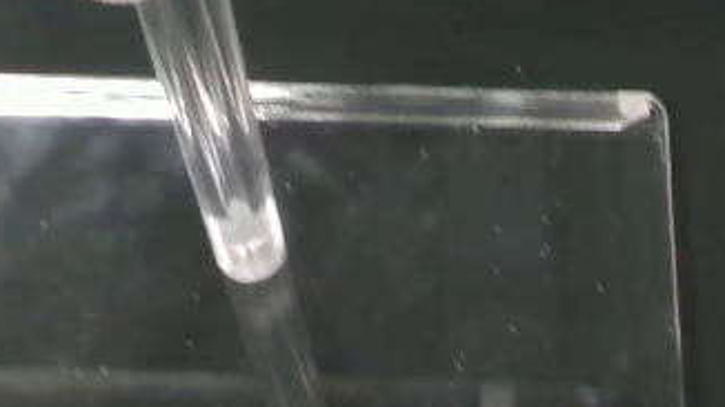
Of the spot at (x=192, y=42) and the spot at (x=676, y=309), the spot at (x=676, y=309) is lower.
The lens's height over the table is 0.294 metres.
